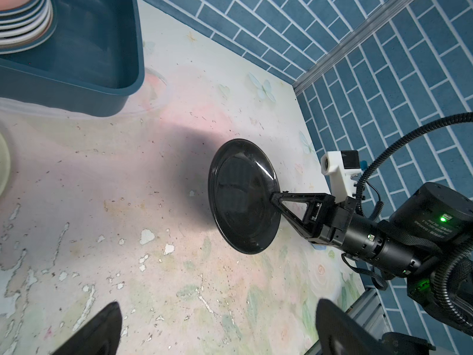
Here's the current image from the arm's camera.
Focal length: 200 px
To put the dark teal plastic bin at (82, 73) dead centre, is aiming the camera a bit more to the right the correct fix?
A) no
B) yes
Answer: A)
To set a sponge in the same half of the image as the part of the dark teal plastic bin at (82, 73), should the robot put it in the left or right half?
A) right
B) left
Answer: B)
